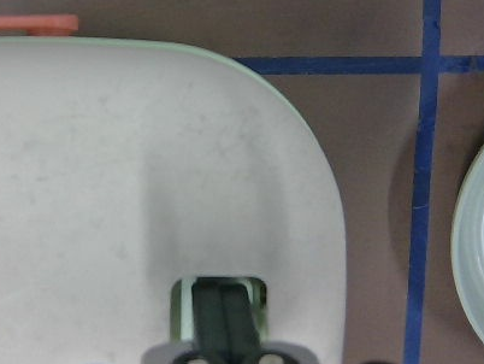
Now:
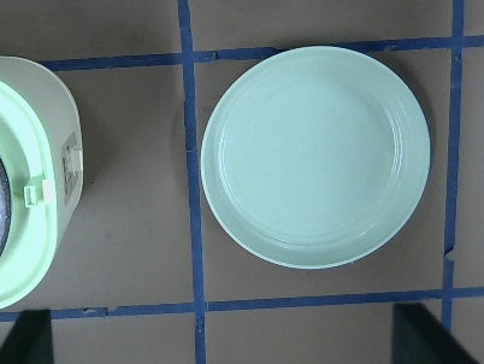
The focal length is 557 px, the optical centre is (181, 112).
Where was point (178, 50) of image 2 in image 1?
[417, 52]
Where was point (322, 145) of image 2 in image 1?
out of view
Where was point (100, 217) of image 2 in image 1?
hidden
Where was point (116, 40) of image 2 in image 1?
[323, 32]
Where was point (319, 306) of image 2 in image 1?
out of view
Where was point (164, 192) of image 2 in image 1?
[371, 267]
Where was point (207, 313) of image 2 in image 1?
out of view
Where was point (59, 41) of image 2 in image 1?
[236, 29]
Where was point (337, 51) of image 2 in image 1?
out of view
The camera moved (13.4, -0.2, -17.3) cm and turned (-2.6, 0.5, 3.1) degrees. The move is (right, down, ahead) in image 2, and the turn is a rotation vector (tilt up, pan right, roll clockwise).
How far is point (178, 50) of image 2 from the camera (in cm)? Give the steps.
Match in image 1: (417, 52)
Lens distortion: small
Without the rotation = (417, 52) rotated by (2.6, -0.5, -3.1) degrees = (409, 14)
Disparity in x = 409 - 178 = 231 px
Pixels from centre = 409 - 181 = 228 px
Depth = (focal length × move right - pixels from centre × move ahead) / disparity = (557 × 13.4 - 228 × (-17.3)) / 231 = (7463.8 - (-3944.4)) / 231 = 11408.2 / 231 = 49.4 cm
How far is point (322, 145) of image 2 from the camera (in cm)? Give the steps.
Match in image 1: out of view, so can't triangulate
Depth ≈ 50.0 cm
